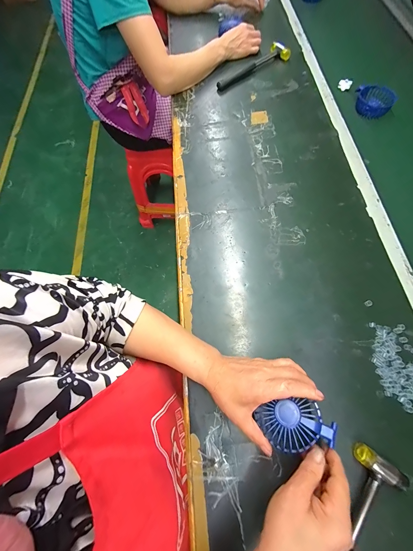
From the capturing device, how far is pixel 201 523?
0.31 meters

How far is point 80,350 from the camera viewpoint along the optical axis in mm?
243

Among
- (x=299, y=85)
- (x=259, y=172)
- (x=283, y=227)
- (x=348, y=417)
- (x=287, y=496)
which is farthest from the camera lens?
(x=299, y=85)

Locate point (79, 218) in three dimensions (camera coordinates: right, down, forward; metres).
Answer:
(-0.752, -0.336, 1.338)

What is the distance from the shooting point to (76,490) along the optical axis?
0.20 m

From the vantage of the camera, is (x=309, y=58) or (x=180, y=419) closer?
(x=180, y=419)

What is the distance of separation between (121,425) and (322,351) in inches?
12.55

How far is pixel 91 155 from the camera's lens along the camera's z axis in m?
1.47

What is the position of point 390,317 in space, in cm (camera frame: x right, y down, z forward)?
(31.0, 7.0, 38.1)

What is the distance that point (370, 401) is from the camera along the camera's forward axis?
0.35m

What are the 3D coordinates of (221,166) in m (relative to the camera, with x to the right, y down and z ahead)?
(0.036, -0.260, 0.538)

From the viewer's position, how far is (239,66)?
0.64m

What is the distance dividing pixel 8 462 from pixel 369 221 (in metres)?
0.59

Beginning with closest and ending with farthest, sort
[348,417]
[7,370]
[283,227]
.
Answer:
[7,370], [348,417], [283,227]

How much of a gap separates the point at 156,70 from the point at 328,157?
0.48 m

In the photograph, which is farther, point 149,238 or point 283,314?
point 149,238

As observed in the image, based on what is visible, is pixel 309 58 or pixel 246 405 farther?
pixel 309 58

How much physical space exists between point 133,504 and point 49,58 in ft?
9.10

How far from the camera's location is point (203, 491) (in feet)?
1.05

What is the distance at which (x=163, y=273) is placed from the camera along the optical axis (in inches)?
47.47

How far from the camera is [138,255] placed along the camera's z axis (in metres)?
1.25

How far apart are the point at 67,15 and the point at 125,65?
15.1 centimetres

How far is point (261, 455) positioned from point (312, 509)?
10.0 cm
